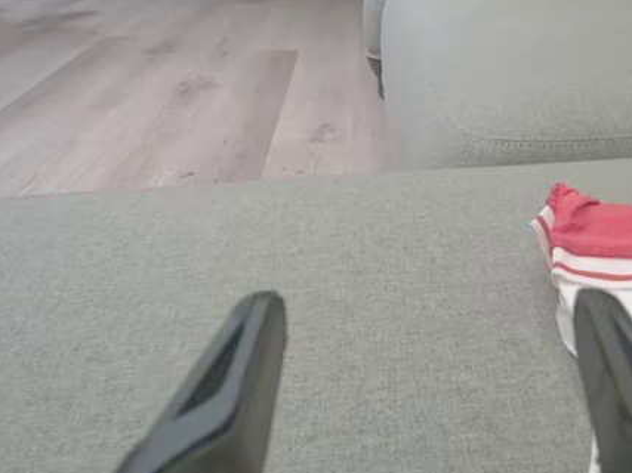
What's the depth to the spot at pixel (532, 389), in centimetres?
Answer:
25.5
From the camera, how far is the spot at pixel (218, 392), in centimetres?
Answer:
8.9
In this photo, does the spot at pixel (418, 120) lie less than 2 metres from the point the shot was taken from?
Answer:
Yep.
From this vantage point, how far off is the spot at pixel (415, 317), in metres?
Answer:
0.301
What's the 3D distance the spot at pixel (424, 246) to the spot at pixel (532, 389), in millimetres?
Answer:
117
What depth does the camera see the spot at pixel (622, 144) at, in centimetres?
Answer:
62.2
